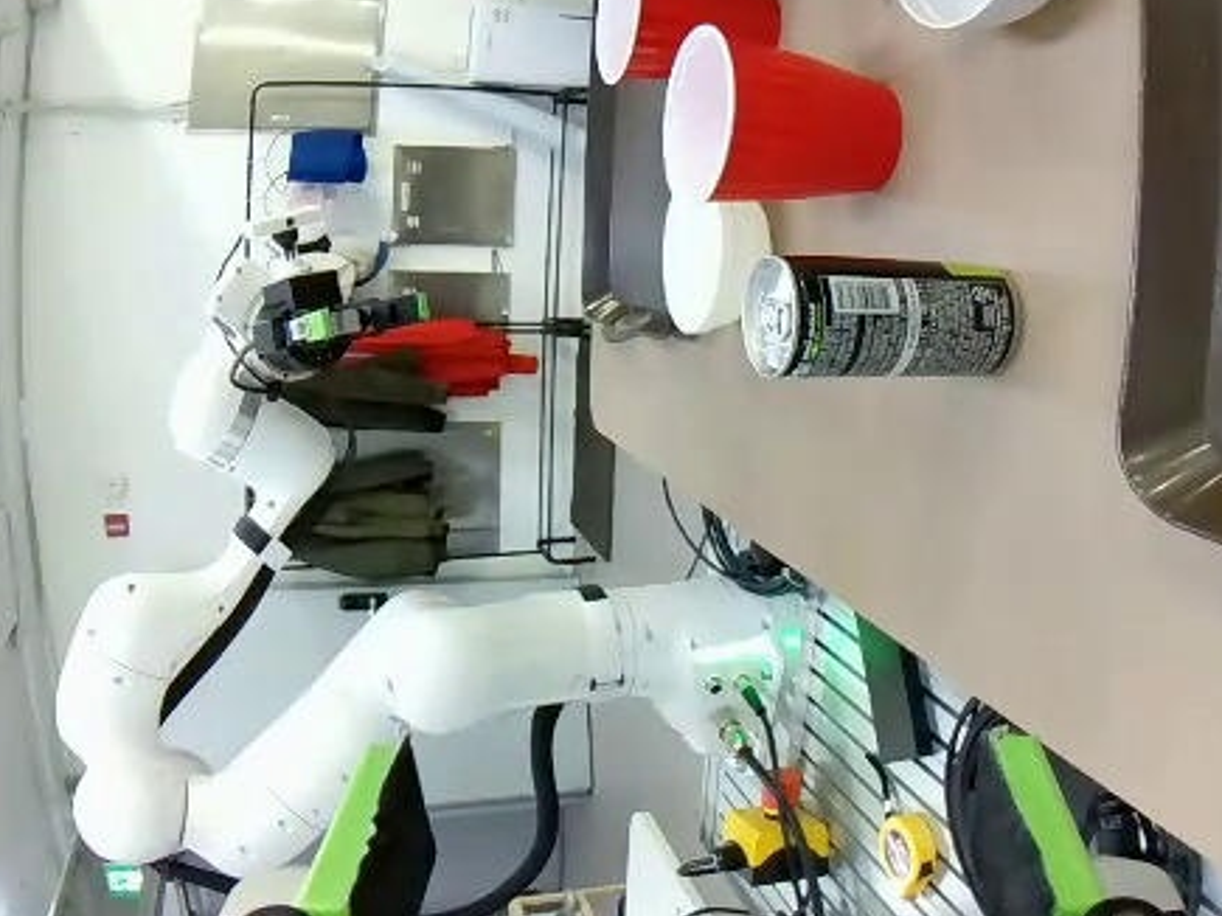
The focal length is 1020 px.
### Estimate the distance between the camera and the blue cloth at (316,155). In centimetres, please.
approx. 366.3 cm

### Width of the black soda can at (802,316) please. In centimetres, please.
approx. 4.8 cm

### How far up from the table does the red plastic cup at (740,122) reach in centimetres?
approx. 10.5 cm

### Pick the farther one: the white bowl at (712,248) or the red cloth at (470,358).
the red cloth

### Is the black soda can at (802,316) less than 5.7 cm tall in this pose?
no

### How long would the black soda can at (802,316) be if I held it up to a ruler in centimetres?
approx. 12.3 cm

